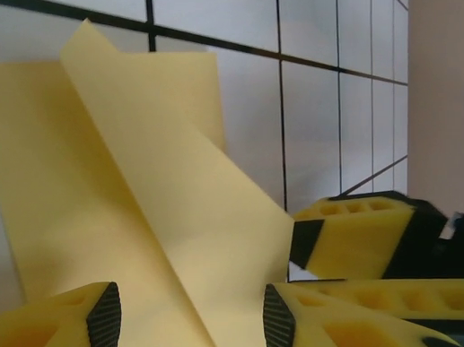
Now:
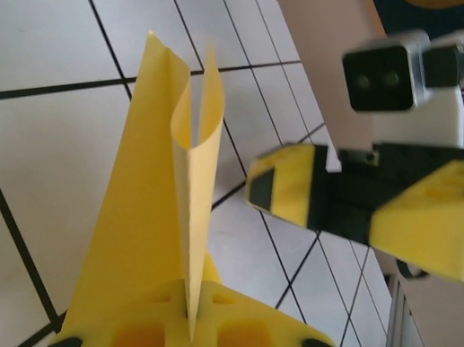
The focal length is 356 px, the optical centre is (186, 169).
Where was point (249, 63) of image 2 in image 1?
[371, 72]
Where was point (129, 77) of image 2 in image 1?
[284, 54]
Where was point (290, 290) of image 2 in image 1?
hidden
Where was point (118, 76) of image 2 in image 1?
[277, 50]
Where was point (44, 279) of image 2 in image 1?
hidden
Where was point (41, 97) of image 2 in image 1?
[215, 50]
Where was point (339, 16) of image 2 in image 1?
out of view
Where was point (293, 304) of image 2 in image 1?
hidden
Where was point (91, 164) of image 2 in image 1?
[235, 137]
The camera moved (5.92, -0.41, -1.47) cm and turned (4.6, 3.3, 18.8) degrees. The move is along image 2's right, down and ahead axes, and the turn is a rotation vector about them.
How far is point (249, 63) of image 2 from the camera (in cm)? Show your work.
Same point in image 1: (371, 72)
Lens distortion: small
Without the rotation = (371, 72) rotated by (-4.6, -3.3, -18.8) degrees = (308, 55)
Parallax in x = 308 - 249 = 59 px
Pixels from centre = 308 - 186 = 122 px
Depth = (focal length * move right - pixels from centre * move ahead) / parallax = (356 * 5.92 - 122 * (-1.47)) / 59 = (2107.52 - (-179.34)) / 59 = 2286.86 / 59 = 38.8 cm
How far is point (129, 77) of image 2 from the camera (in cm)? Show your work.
Same point in image 1: (284, 54)
Lens distortion: small
Without the rotation = (284, 54) rotated by (-4.6, -3.3, -18.8) degrees = (224, 64)
Parallax in x = 224 - 129 = 95 px
Pixels from centre = 224 - 186 = 38 px
Depth = (focal length * move right - pixels from centre * move ahead) / parallax = (356 * 5.92 - 38 * (-1.47)) / 95 = (2107.52 - (-55.86)) / 95 = 2163.38 / 95 = 22.8 cm
